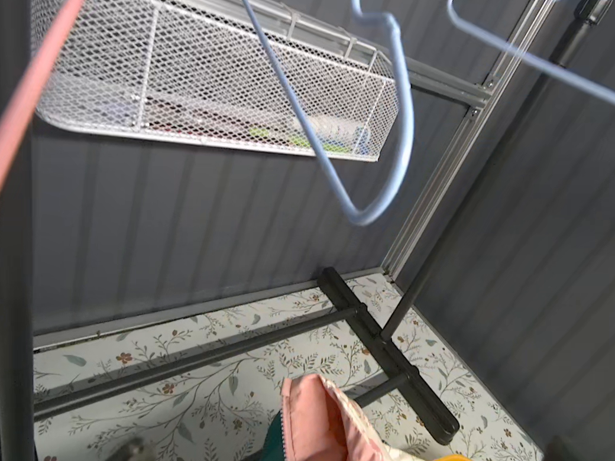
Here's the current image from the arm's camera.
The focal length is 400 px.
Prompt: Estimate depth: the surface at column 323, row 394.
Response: 37.5 cm

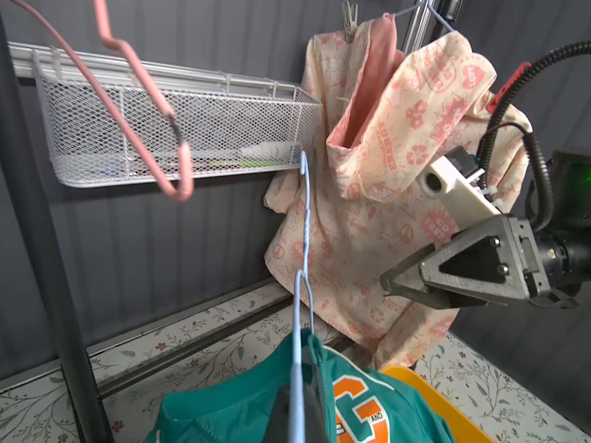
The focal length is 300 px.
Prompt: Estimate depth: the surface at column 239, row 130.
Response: 46.3 cm

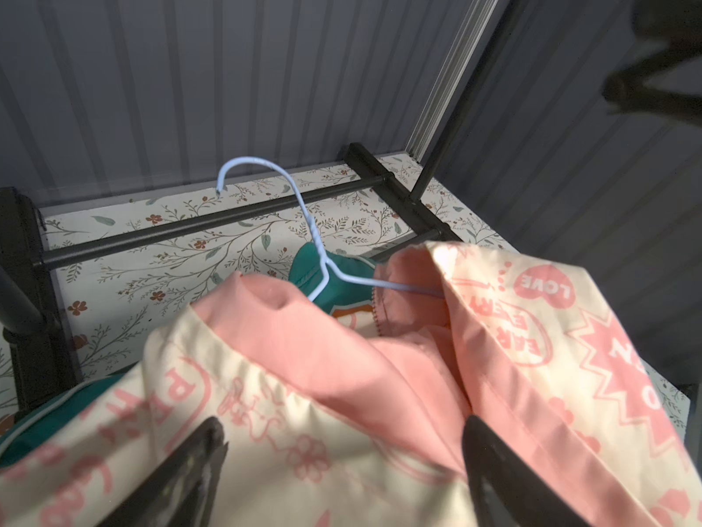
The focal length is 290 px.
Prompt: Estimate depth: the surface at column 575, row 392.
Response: 15.2 cm

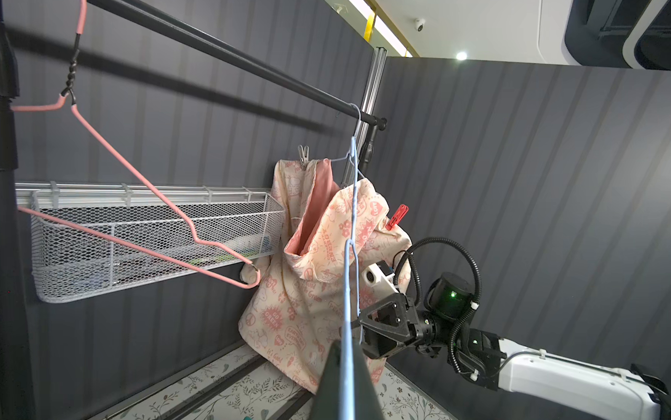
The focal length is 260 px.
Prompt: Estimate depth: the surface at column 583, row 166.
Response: 59.2 cm

